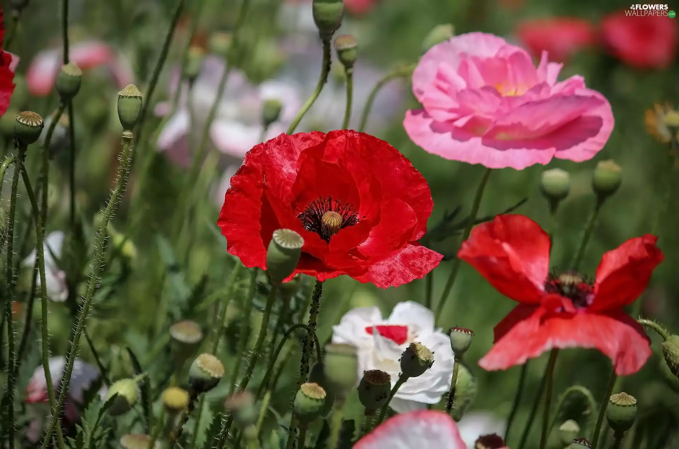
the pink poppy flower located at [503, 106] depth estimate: 45 cm
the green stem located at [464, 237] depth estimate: 47 cm
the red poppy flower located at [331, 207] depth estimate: 42 cm
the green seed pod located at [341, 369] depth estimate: 36 cm
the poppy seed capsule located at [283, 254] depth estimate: 35 cm
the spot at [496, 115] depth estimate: 45 cm
